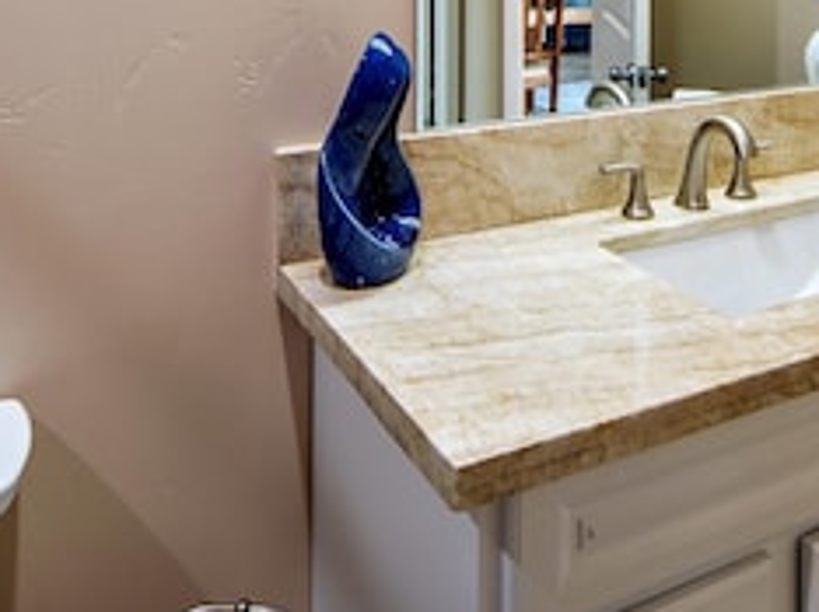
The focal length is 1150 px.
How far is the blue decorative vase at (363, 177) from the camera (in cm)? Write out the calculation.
Endpoints: (374, 33), (374, 288)
True size: about 29.7 cm
Apparent size = 288 - 33 = 255 px
Depth = focal length * true size / apparent size = 1150 * 29.7 / 255 = 133.9 cm
